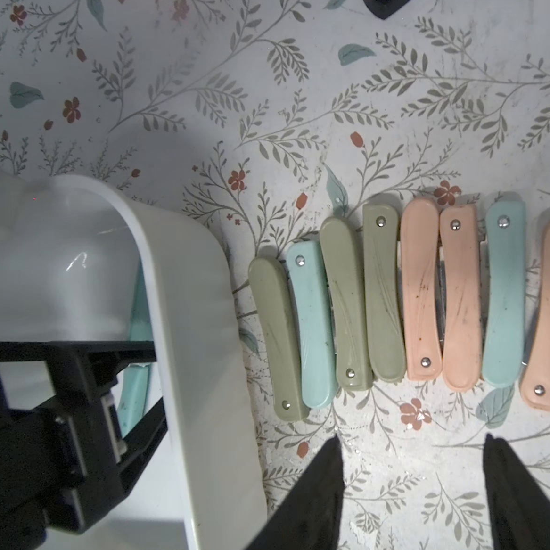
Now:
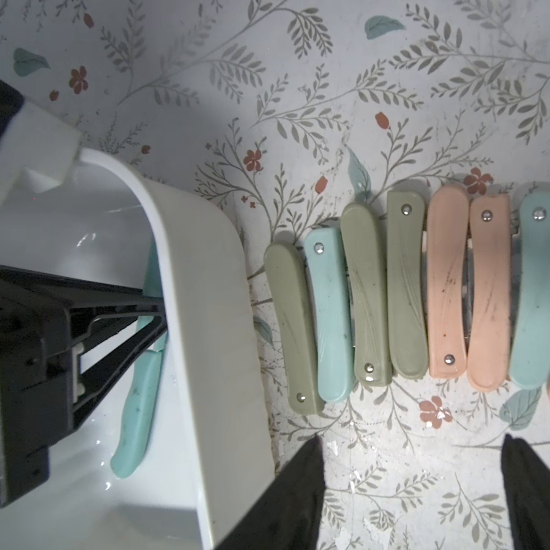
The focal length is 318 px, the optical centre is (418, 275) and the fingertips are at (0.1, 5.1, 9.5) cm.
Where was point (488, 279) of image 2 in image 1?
[459, 284]
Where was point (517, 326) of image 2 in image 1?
[488, 328]
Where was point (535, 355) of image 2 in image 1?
[505, 355]
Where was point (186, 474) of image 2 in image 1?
[174, 488]
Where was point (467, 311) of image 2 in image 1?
[440, 315]
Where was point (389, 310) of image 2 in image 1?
[368, 317]
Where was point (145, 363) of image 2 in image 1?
[132, 378]
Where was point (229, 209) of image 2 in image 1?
[215, 226]
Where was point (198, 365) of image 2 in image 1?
[186, 381]
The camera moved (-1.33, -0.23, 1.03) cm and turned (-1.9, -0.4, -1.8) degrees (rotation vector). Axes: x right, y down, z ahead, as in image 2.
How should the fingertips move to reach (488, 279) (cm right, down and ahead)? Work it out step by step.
In image 1: (459, 284)
Lens distortion: small
With the camera's turn undone = (459, 284) rotated by (1.9, 0.4, 1.8) degrees = (461, 275)
Shift in x = 461 - 488 = -27 px
Pixels from centre = 461 - 418 = 43 px
Depth = (focal length × move right - pixels from centre × move ahead) / shift = (318 × (-1.33) - 43 × 1.03) / (-27) = (-422.94 - 44.29) / (-27) = -467.23 / (-27) = 17.3 cm
Right of the camera = (x - centre x) × depth / focal length = (488 - 418) × 17.3 / 318 = 3.8 cm
Down from the camera = (y - centre y) × depth / focal length = (279 - 275) × 17.3 / 318 = 0.2 cm
Offset = (right, down, depth) - fingertips = (3.8, 0.2, 17.3) - (0.1, 5.1, 9.5) = (3.7, -4.9, 7.8) cm
Between the fingers? no
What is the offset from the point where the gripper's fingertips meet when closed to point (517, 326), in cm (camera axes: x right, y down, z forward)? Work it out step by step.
In image 1: (488, 328)
Lens distortion: small
With the camera's turn undone = (488, 328) rotated by (1.9, 0.4, 1.8) degrees = (488, 319)
Shift in x = 488 - 517 = -29 px
Pixels from centre = 488 - 418 = 70 px
Depth = (focal length × move right - pixels from centre × move ahead) / shift = (318 × (-1.33) - 70 × 1.03) / (-29) = (-422.94 - 72.1) / (-29) = -495.04 / (-29) = 17.1 cm
Right of the camera = (x - centre x) × depth / focal length = (517 - 418) × 17.1 / 318 = 5.3 cm
Down from the camera = (y - centre y) × depth / focal length = (326 - 275) × 17.1 / 318 = 2.7 cm
Offset = (right, down, depth) - fingertips = (5.3, 2.7, 17.1) - (0.1, 5.1, 9.5) = (5.2, -2.4, 7.6) cm
Between the fingers? no
